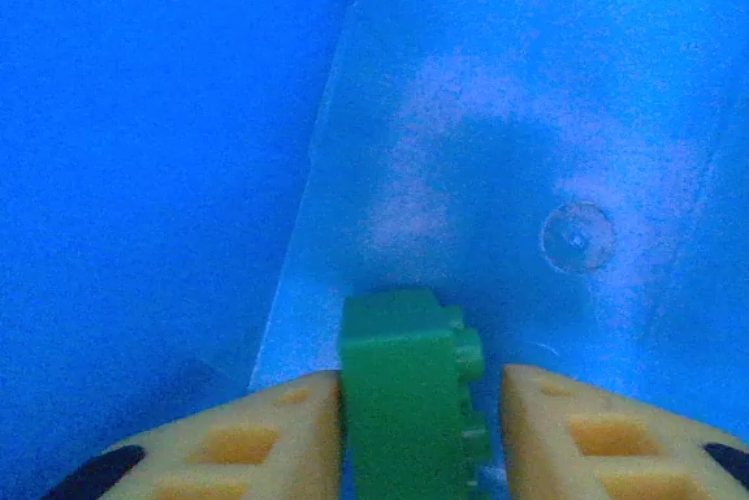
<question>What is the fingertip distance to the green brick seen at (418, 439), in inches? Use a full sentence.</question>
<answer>Right now, the green brick seen at (418, 439) is 0.5 inches from the gripper tips.</answer>
